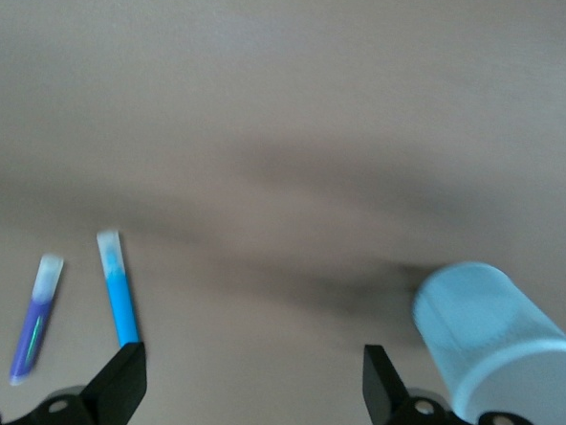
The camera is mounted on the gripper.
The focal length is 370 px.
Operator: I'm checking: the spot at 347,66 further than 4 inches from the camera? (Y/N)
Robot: Y
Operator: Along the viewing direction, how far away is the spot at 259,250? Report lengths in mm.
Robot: 284 millimeters
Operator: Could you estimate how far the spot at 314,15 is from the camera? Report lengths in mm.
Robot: 230 millimeters
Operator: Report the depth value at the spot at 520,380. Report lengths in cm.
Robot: 20.4 centimeters
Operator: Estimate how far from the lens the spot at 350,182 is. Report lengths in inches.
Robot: 10.4 inches
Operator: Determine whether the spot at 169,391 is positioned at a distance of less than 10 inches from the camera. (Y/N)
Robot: N
